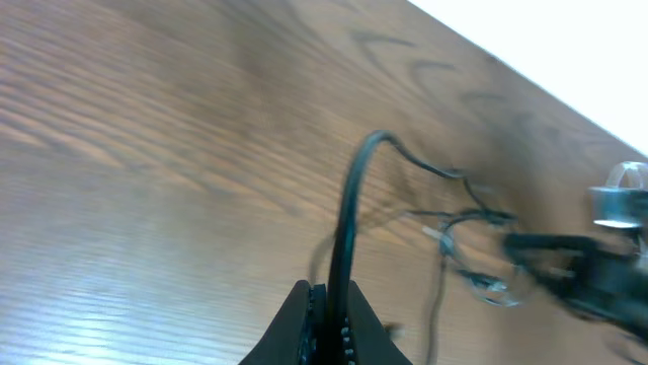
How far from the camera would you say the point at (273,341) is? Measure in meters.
0.061 meters

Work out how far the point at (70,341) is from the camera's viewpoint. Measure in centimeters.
27.7 centimeters

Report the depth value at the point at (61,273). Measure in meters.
0.279 meters

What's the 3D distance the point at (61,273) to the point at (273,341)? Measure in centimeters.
31.1 centimeters

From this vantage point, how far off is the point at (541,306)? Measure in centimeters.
54.5 centimeters

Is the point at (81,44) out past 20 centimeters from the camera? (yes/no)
yes

